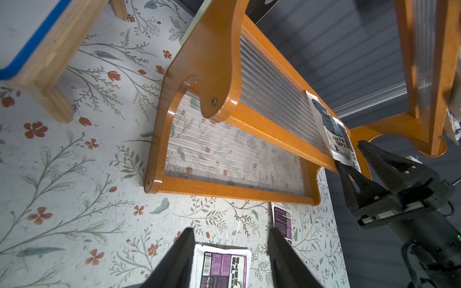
Shift the hand to face the purple-labelled white pouch at pixel [224, 267]: how much over and up or down? 9 mm left, then 192 mm down
What forward distance along the gripper's pointing direction separates the fingertips from the purple-labelled white pouch at pixel [224, 267]? 84 mm
